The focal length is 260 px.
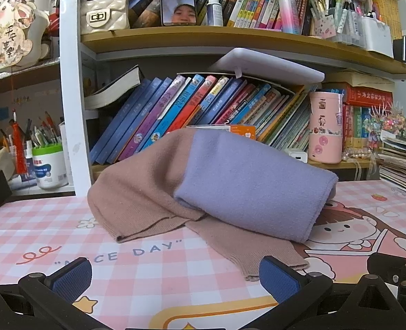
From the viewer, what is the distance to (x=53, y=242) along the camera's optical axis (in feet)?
0.985

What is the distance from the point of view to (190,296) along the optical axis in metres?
0.210

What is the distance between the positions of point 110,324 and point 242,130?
0.458 meters

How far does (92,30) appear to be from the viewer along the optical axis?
1.476ft

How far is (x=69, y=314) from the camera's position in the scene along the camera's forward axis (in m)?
0.059

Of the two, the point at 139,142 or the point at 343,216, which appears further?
the point at 139,142

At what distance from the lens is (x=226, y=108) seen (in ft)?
1.942

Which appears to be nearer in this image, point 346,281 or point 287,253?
point 346,281

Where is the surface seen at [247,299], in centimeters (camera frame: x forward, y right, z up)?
(20.3, 4.2, -11.7)

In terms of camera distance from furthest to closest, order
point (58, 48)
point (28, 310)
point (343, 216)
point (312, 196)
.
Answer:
point (58, 48), point (343, 216), point (312, 196), point (28, 310)

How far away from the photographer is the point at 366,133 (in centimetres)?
65.1

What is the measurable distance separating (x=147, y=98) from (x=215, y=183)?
0.326m

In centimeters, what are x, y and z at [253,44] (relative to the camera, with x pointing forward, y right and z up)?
(56.3, 12.5, 28.8)

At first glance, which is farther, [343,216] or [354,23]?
[354,23]

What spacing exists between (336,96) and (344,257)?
41.8 cm

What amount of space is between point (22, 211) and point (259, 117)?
0.556m

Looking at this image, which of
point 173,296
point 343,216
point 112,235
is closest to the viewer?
point 173,296

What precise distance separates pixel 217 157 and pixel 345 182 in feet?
1.276

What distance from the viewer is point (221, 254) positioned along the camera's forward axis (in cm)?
27.7

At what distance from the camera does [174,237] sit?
0.322m

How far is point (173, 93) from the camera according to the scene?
1.869 ft

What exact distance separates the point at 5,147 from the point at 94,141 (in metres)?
0.295

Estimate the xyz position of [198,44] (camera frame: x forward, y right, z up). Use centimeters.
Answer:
(56.8, -0.5, 28.8)
